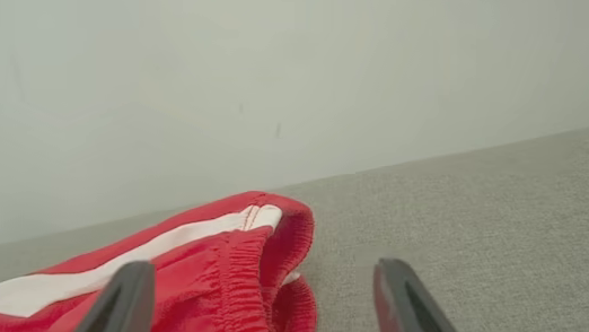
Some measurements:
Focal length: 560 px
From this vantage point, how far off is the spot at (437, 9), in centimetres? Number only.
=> 55
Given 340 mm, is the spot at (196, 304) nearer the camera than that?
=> Yes.
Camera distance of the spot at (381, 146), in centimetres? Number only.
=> 60
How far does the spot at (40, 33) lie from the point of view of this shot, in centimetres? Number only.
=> 58
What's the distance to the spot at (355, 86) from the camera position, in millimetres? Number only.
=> 581
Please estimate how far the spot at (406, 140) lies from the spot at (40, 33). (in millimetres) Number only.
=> 398
